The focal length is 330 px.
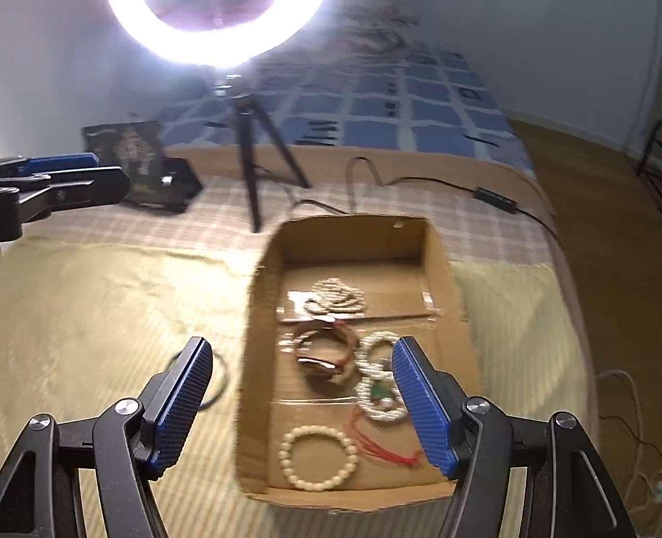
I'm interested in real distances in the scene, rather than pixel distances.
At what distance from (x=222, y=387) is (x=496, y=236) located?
14.55 inches

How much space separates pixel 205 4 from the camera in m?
0.24

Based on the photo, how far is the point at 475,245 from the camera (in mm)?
377

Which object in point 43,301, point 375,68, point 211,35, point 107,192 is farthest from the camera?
point 375,68

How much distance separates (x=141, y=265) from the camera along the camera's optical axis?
0.38 meters

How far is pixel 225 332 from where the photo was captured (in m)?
0.32

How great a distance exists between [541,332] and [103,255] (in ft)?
1.89

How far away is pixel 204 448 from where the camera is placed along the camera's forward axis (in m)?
0.24

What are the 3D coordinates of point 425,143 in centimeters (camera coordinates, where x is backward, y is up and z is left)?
(-56.6, 23.4, -18.3)

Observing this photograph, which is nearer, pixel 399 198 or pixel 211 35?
pixel 211 35

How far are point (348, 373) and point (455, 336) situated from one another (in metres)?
0.10

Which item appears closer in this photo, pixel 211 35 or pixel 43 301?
pixel 211 35

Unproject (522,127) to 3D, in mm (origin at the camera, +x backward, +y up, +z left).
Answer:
(-1294, 680, -964)

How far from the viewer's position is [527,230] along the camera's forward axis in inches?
15.28

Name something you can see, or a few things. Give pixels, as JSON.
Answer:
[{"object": "cream bead bracelet", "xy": [317, 458]}, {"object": "cream bead necklace", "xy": [336, 297]}, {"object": "brown bracelet", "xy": [322, 355]}]

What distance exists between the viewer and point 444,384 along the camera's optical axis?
0.09 metres

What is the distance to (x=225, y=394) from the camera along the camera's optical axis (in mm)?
274

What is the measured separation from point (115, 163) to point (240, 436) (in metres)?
0.46
